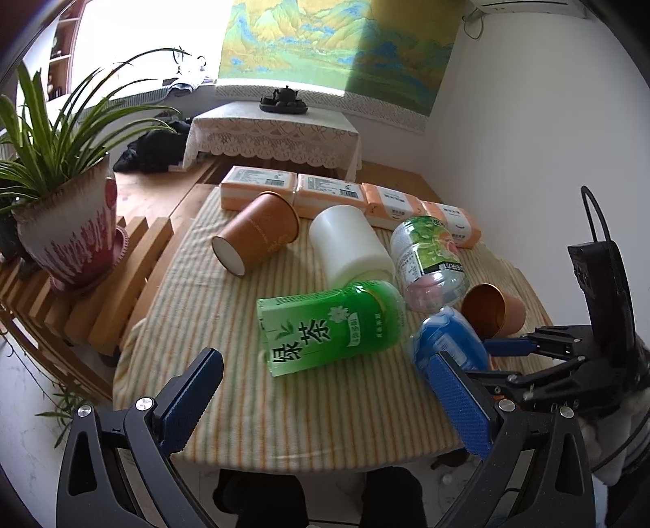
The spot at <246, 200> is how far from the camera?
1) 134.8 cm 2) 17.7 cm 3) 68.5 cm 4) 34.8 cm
4
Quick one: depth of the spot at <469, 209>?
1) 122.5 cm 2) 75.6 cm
1
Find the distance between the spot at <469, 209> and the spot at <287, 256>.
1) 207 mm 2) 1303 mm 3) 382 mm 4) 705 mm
2
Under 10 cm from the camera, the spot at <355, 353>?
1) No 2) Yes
1
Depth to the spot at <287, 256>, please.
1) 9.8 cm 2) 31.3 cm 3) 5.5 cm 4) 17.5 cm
2
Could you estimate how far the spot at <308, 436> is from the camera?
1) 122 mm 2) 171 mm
2
